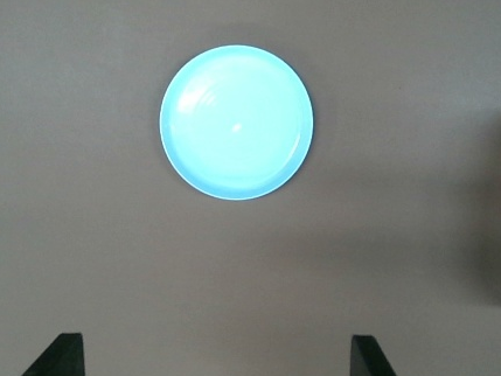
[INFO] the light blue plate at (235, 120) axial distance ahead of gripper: 40.5 cm
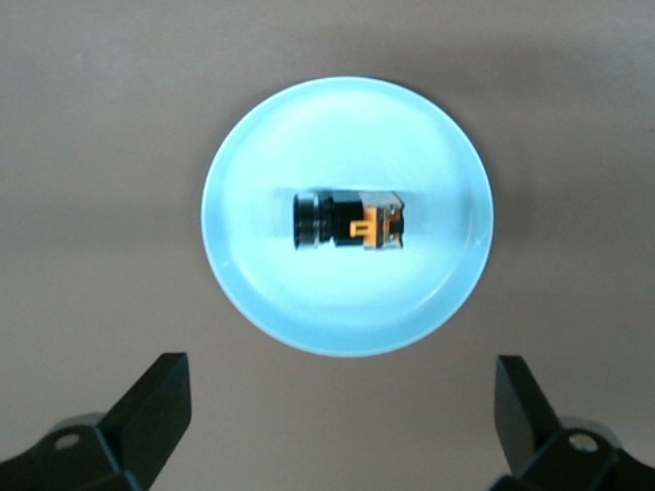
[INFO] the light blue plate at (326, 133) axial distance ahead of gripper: 17.0 cm
